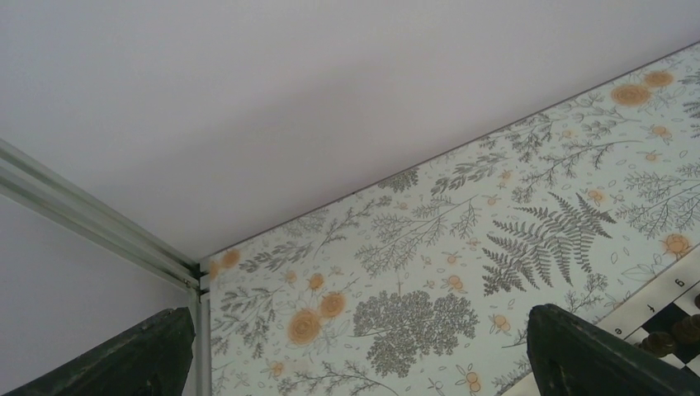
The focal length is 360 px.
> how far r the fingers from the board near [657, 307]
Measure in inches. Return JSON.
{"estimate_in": 13.9}
